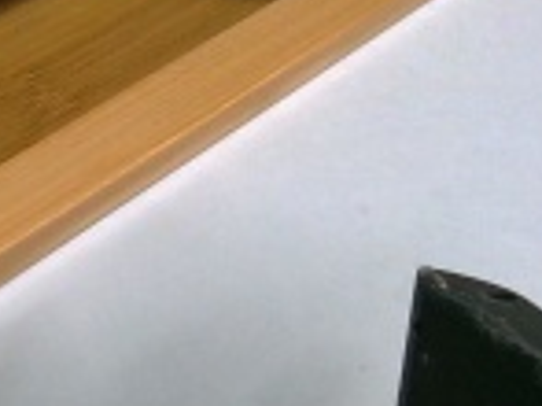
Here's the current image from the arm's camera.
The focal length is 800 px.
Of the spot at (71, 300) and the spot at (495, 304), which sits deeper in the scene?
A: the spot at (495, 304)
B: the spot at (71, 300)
B
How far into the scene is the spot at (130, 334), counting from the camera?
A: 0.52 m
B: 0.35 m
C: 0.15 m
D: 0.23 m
C
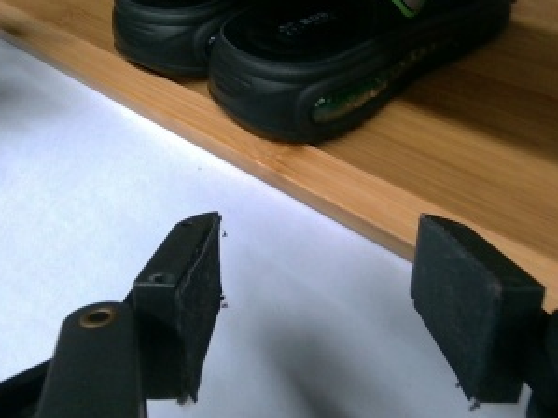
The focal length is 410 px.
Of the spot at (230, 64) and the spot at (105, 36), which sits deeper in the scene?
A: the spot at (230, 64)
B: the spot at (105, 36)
B
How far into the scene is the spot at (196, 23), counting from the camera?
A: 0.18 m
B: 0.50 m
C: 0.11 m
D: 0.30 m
A
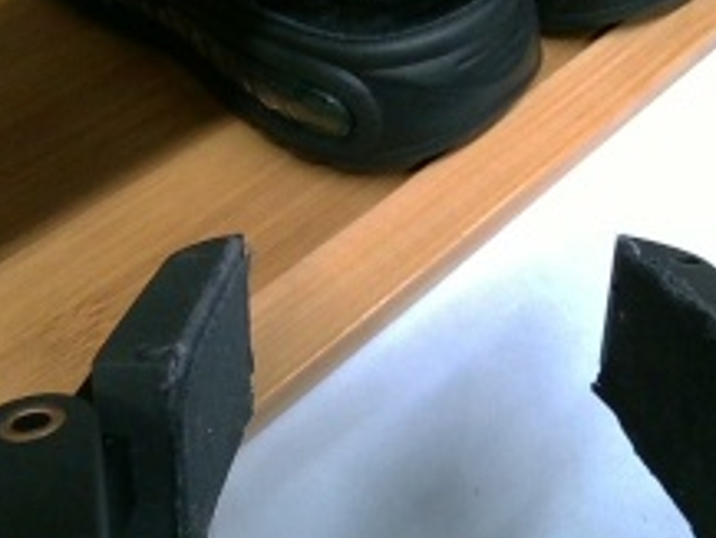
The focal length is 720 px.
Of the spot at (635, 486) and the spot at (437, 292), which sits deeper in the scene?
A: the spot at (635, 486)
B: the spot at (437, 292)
B
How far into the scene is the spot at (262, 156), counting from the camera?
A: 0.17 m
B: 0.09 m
A
